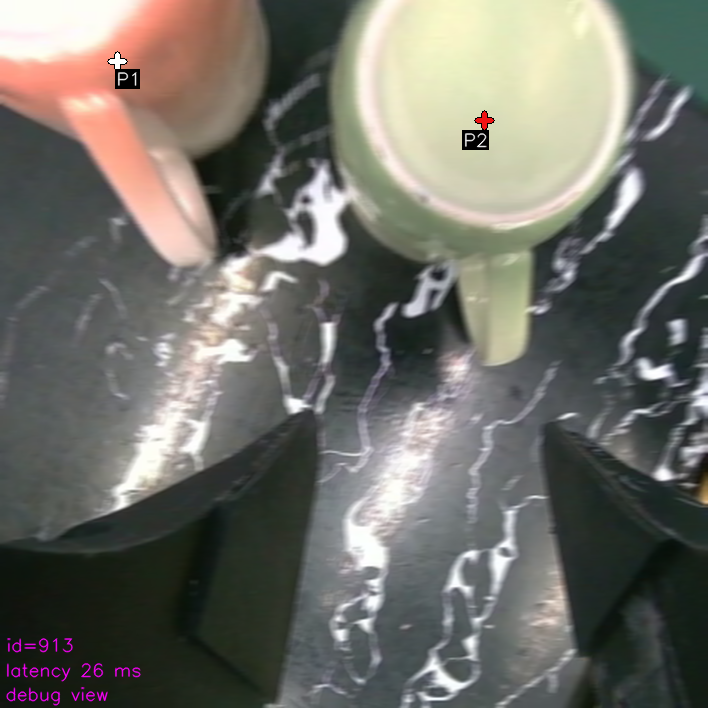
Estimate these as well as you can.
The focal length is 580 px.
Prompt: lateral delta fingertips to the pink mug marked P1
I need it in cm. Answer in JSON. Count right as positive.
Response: {"right_cm": -7.6}

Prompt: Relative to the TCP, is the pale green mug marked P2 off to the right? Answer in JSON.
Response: {"estimate": true}

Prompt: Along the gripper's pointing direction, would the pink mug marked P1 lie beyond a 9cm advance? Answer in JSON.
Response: {"estimate": false}

